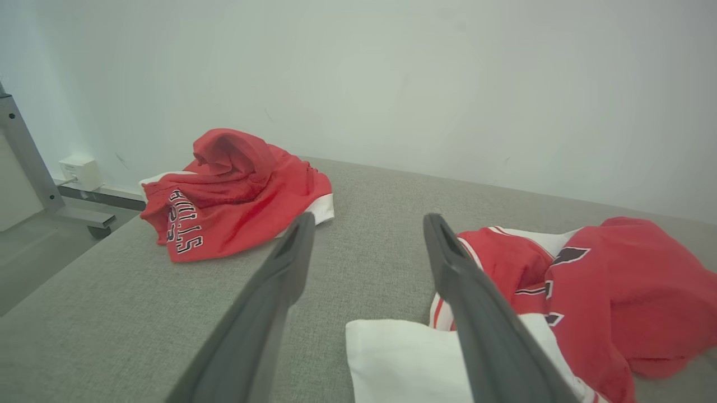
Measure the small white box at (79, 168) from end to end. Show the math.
Physical size: about 11.0 cm
Edges: (75, 156), (88, 190)
Size in pixels = sqrt((88 - 75)^2 + (190 - 156)^2) = 36 px
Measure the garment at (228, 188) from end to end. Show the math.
Physical size: about 18.7 cm
Edges: (145, 219), (306, 161)
Size in pixels = sqrt((306 - 145)^2 + (219 - 161)^2) = 171 px
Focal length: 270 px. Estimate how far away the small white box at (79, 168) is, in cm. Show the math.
Depth = focal length * physical size / size in pixels = 270 * 11.0 / 36 = 82.5 cm
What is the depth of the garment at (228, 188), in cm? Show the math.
Depth = focal length * physical size / size in pixels = 270 * 18.7 / 171 = 29.5 cm
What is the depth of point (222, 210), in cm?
25.8
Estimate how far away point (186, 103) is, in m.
0.662
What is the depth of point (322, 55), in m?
0.573
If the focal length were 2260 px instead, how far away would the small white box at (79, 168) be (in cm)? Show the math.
Depth = focal length * physical size / size in pixels = 2260 * 11.0 / 36 = 690.6 cm
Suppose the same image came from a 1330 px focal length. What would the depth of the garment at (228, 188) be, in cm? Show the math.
Depth = focal length * physical size / size in pixels = 1330 * 18.7 / 171 = 145.4 cm
